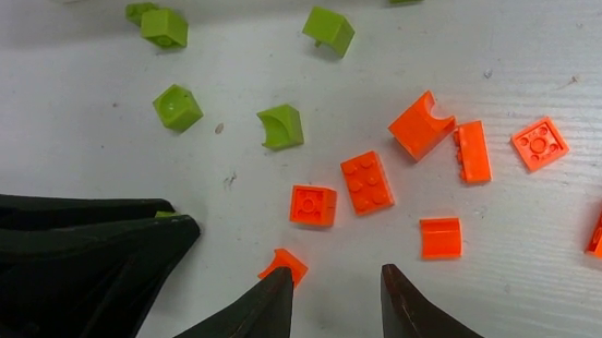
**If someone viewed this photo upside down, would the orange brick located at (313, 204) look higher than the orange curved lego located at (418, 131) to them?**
yes

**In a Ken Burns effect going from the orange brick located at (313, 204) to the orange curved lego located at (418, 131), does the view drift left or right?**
right

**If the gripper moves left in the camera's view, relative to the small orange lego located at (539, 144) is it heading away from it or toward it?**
away from it

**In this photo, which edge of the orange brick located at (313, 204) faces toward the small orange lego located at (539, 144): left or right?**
right

